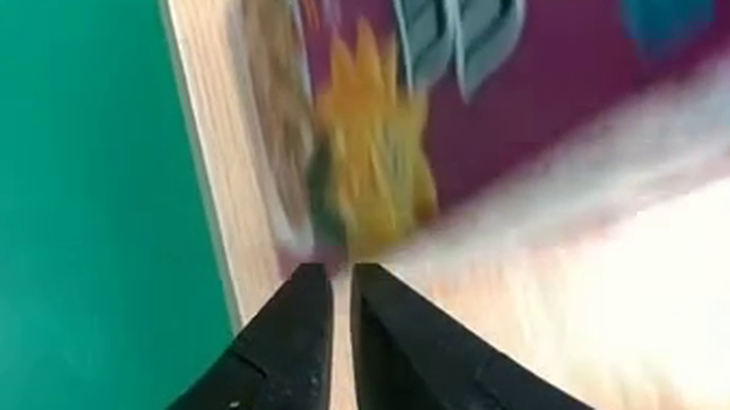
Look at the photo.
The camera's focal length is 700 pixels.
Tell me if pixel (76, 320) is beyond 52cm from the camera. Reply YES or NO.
NO.
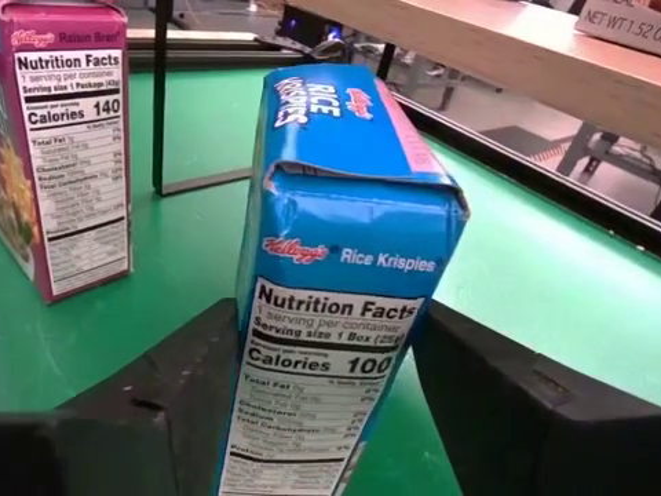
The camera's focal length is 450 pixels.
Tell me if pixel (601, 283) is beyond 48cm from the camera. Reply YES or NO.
NO.
